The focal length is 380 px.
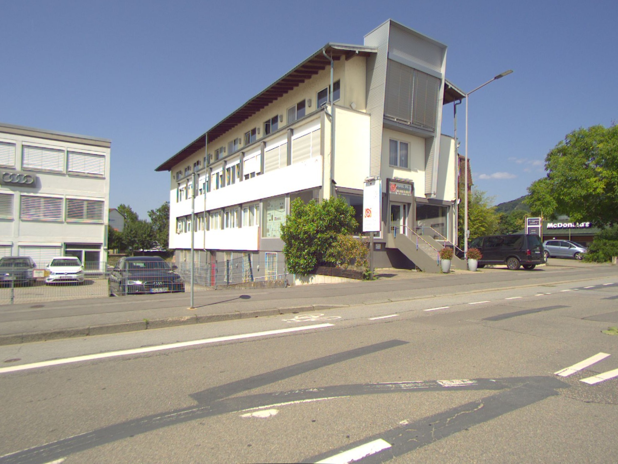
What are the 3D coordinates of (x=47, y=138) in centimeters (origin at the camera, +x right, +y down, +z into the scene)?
(-1681, -578, 2369)

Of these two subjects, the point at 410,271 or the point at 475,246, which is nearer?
the point at 410,271

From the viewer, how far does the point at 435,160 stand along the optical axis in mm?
24998

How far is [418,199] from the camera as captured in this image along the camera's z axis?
79.6 feet

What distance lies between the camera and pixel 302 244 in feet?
59.3

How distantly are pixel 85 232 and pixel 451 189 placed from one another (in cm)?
2475

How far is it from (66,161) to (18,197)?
3562 millimetres

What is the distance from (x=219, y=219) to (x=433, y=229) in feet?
58.7

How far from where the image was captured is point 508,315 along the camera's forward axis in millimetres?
7948

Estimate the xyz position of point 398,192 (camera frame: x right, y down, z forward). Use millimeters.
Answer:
(5275, -2251, 22925)

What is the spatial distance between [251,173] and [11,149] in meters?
15.1

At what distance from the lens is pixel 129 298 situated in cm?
932

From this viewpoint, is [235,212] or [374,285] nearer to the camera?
[374,285]

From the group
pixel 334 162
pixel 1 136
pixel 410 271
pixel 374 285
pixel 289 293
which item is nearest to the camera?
pixel 289 293

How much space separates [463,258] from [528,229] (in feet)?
40.2

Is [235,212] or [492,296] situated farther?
[235,212]

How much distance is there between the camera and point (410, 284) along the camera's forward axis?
13902 millimetres

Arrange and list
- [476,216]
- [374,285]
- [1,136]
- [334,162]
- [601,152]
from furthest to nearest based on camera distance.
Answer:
[601,152] > [476,216] > [1,136] > [334,162] > [374,285]

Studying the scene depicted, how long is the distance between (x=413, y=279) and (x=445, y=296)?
11.3 ft

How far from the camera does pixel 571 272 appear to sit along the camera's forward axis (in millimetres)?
20160

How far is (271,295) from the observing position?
10.5 metres

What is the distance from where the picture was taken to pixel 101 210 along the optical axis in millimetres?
25511

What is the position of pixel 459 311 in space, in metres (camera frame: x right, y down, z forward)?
(3.31, 1.68, 8.55)
